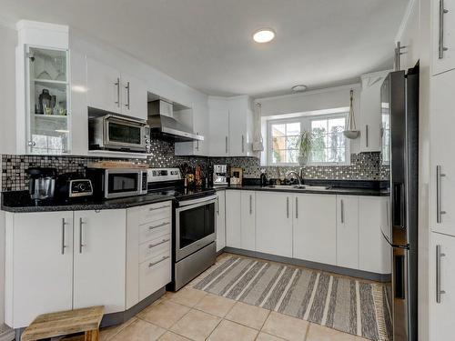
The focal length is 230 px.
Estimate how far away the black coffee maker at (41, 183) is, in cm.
177.6
